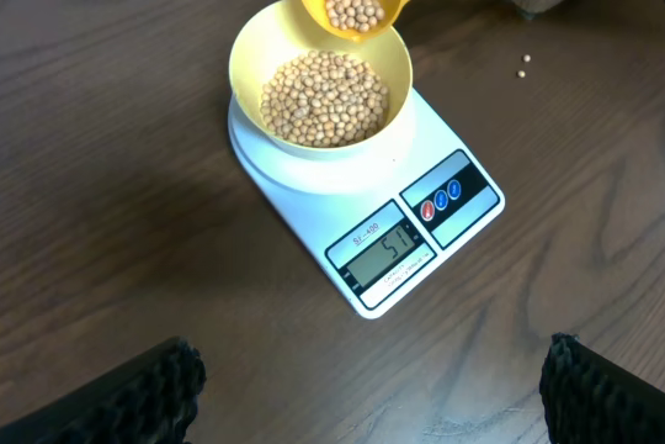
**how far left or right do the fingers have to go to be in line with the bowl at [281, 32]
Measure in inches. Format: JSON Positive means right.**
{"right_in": -2.7}

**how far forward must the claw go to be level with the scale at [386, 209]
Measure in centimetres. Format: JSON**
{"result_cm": 20.5}

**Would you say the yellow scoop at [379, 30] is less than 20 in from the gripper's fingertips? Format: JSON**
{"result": true}

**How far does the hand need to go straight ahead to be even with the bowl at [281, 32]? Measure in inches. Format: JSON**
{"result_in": 9.5}

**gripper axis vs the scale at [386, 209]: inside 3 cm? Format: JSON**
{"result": false}

